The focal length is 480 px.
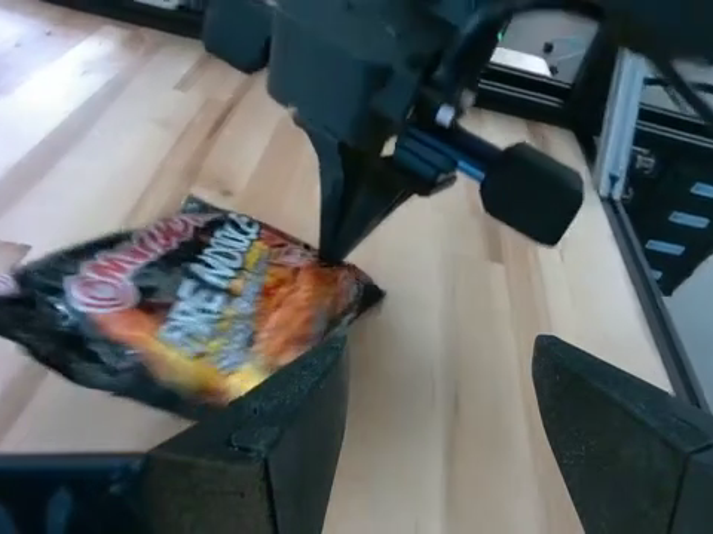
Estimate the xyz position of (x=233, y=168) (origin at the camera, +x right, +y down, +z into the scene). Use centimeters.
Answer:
(-8.2, -6.7, 33.5)

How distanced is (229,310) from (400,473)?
10.2cm

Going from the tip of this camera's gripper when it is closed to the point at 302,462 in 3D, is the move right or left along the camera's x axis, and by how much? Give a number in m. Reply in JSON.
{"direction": "left", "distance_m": 0.028}

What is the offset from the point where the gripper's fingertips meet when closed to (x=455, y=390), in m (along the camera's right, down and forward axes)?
(0.031, 0.043, 0.133)

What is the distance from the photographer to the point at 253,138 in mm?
363

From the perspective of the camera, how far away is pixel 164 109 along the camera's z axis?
369 millimetres

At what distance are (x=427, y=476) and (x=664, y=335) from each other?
19.0 centimetres

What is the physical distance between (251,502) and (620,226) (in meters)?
0.385

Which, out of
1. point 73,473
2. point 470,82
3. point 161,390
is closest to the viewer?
point 73,473

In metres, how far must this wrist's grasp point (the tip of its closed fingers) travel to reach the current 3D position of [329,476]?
0.036

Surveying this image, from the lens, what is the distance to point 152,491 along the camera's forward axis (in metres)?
0.039

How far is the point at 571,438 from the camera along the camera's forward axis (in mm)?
84

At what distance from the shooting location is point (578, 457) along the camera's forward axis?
0.081 meters

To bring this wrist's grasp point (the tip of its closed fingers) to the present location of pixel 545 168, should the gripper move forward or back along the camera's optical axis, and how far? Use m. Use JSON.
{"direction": "forward", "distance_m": 0.069}

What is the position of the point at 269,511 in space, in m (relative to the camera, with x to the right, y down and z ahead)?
(-0.011, 0.031, 0.062)

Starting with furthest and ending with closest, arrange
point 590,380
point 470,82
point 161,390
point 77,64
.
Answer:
point 77,64
point 470,82
point 161,390
point 590,380

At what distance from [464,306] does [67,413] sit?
200 millimetres

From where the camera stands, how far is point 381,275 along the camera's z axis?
288 millimetres

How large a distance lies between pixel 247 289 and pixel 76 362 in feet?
0.218

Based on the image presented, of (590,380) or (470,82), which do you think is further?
(470,82)

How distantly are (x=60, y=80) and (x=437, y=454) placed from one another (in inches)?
14.60

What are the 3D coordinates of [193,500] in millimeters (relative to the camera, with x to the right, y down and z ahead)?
(-15, 21, 45)

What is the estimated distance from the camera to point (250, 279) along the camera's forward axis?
213 mm

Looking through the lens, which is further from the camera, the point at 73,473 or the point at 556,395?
the point at 556,395

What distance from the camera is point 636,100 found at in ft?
1.283

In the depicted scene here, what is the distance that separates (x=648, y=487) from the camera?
0.202 feet

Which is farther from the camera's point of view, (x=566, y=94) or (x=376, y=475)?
(x=566, y=94)
